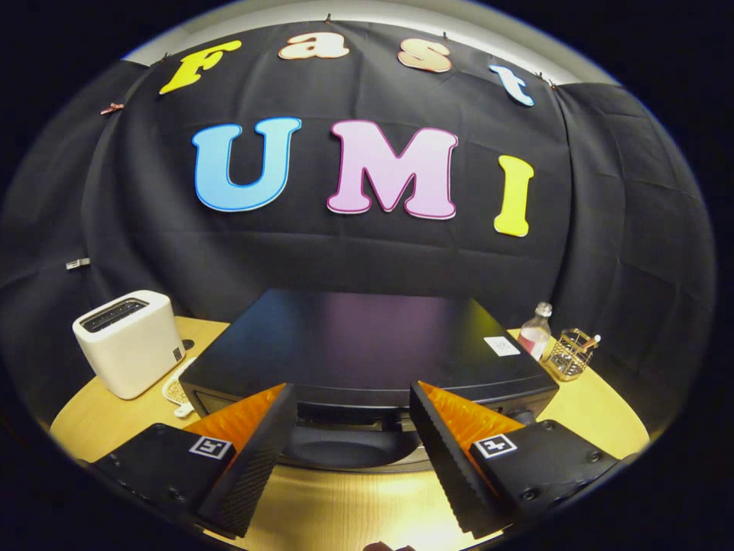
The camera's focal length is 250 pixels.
I'd like the distance from the camera to the spot at (430,416). (Unit: inches)
3.8 inches
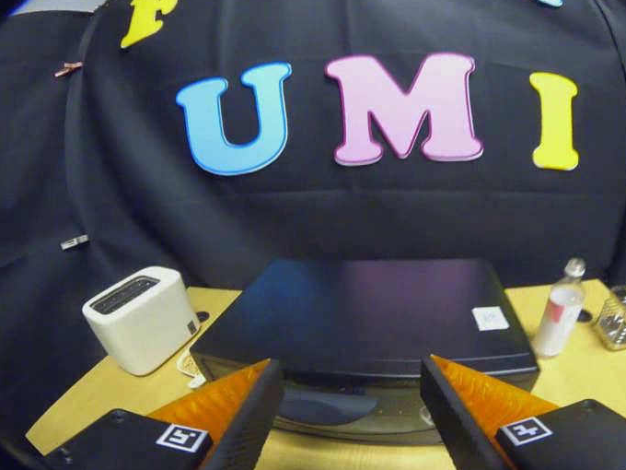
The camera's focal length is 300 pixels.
I'd like the distance from the camera to the spot at (271,328). (Unit: inches)
11.6 inches
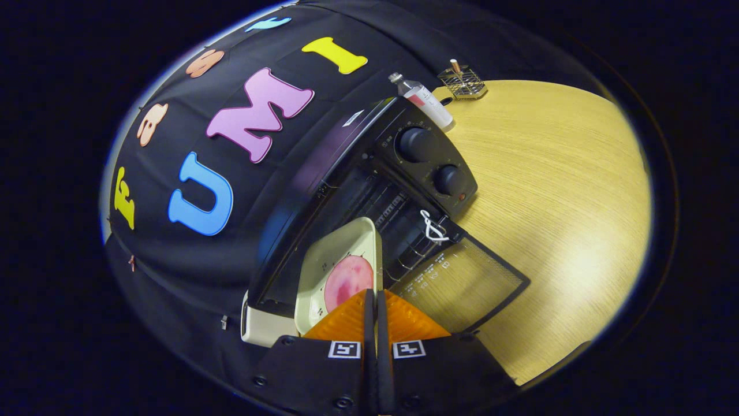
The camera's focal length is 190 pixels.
I'd like the distance from the camera to the spot at (492,285). (Unit: inches)
6.9 inches
